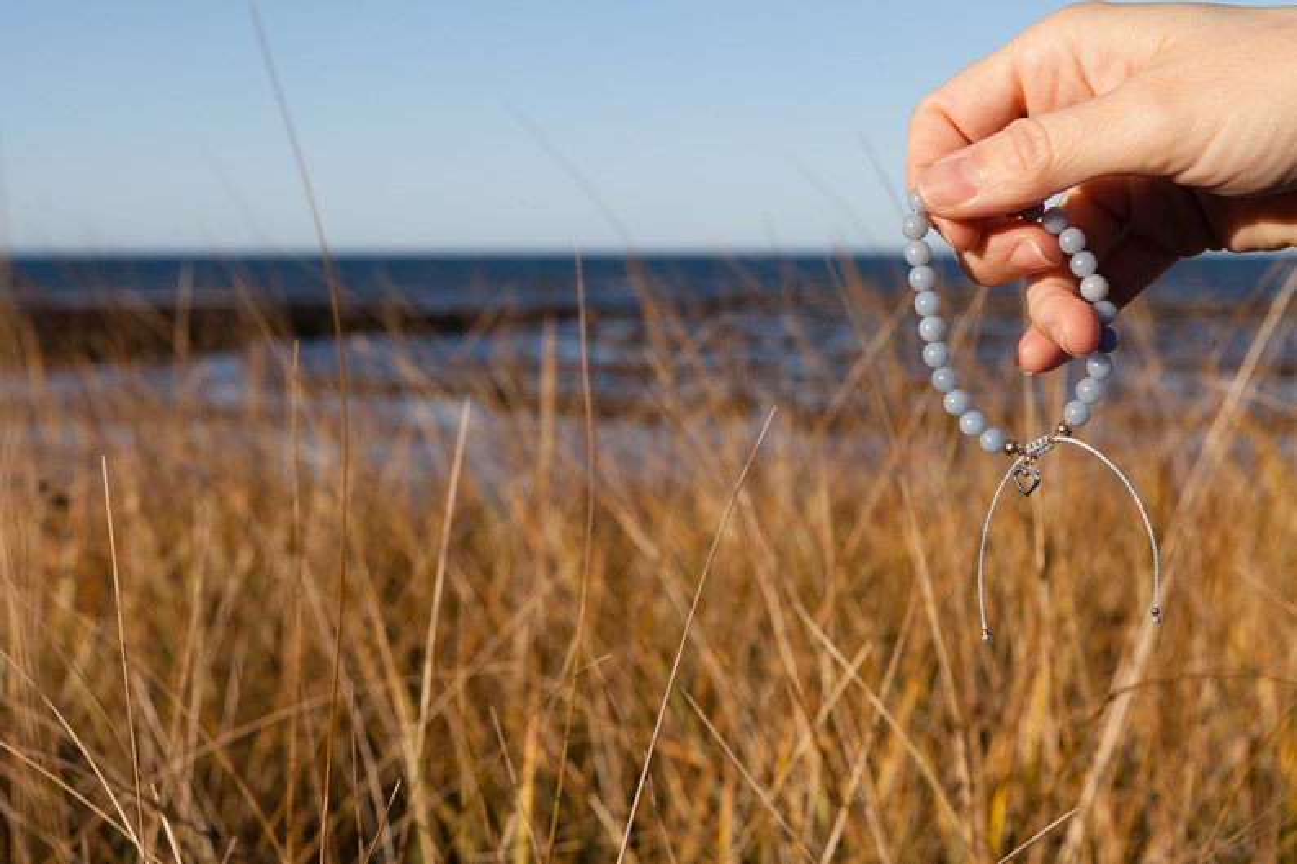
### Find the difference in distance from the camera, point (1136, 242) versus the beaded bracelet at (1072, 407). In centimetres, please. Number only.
9.0

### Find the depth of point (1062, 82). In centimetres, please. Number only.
53.5

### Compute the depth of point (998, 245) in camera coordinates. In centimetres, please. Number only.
53.0

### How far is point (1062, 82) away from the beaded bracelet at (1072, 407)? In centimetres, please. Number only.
10.1

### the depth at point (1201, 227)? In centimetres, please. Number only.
57.9

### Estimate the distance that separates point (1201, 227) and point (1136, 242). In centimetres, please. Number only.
2.3

